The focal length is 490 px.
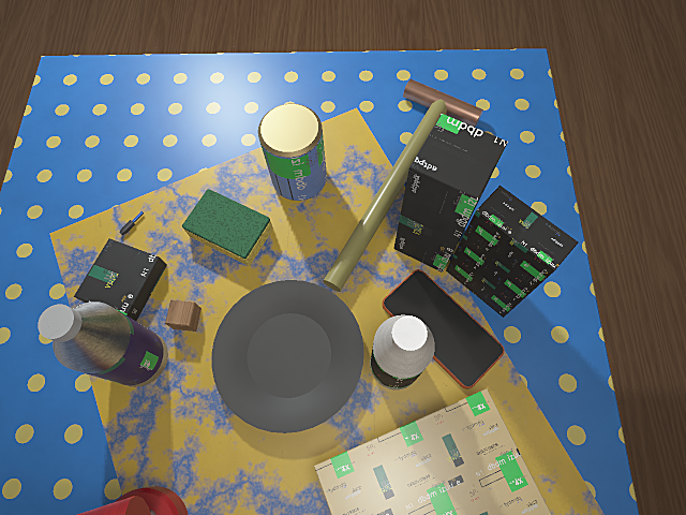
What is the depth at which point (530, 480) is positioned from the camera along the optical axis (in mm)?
460

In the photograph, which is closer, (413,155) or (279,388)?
(279,388)

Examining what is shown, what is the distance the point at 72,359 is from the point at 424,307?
370 mm

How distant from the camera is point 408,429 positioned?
1.570 feet

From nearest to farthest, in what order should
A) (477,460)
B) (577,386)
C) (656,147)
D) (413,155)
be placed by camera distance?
(477,460) < (577,386) < (413,155) < (656,147)

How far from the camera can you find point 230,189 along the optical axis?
65.3 cm

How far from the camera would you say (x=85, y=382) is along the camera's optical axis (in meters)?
0.562

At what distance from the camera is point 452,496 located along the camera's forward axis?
1.496 feet

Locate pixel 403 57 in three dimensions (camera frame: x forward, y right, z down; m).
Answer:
(0.731, 0.091, -0.301)

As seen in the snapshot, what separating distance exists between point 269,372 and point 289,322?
0.063m

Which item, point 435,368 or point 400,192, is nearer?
point 435,368

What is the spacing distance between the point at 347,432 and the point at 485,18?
1.662m

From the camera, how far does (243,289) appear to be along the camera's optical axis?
0.600 metres

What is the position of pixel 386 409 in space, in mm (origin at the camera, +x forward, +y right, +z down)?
(543, 49, 170)

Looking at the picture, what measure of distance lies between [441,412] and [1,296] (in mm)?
545

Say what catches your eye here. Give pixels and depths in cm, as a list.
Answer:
- bottle (401,351): 42.0 cm
- can (294,150): 54.3 cm
- box (122,278): 57.8 cm

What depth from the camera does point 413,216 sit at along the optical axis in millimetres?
514

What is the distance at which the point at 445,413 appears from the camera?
483 millimetres
